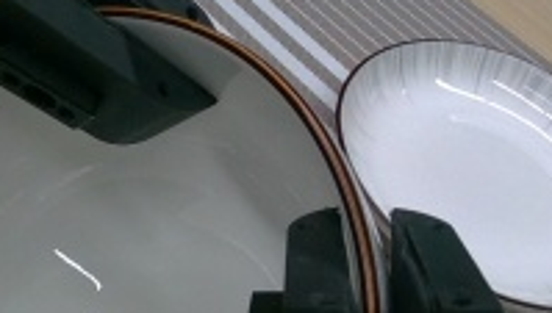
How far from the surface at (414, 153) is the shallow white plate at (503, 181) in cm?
5.2

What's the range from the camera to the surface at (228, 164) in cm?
11.5

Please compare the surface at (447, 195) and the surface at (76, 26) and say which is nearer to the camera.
surface at (76, 26)

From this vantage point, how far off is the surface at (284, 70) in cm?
36.1

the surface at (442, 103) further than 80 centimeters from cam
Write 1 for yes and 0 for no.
0

